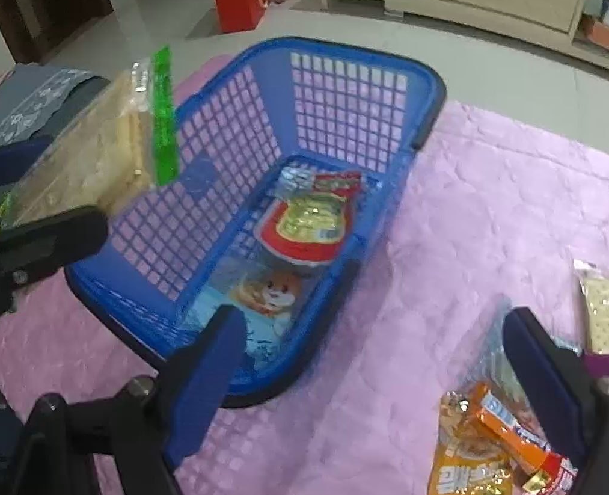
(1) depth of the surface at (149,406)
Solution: Maybe 2.9 inches.
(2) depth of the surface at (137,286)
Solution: Maybe 10.3 inches.
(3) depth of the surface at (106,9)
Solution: Maybe 81.3 inches.
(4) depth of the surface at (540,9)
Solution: Maybe 37.8 inches.
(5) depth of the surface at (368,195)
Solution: Maybe 13.4 inches.
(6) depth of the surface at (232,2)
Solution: Maybe 51.9 inches.
